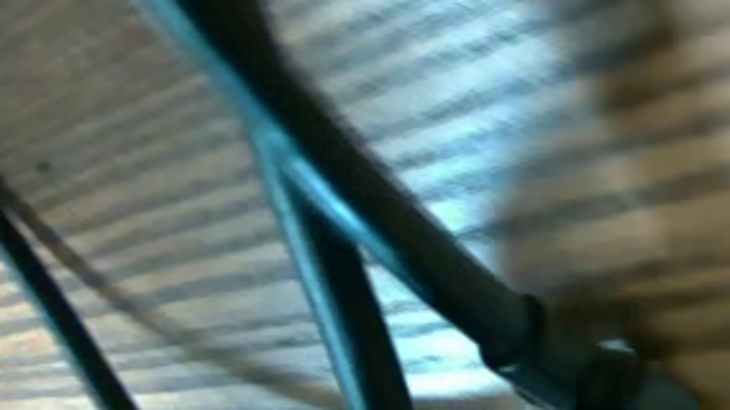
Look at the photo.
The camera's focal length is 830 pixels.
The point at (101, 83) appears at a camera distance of 11.5 cm.
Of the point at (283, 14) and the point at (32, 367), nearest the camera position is the point at (283, 14).
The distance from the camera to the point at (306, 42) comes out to 9.1 cm.
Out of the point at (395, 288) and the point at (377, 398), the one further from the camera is the point at (395, 288).
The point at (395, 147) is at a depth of 9.3 cm.
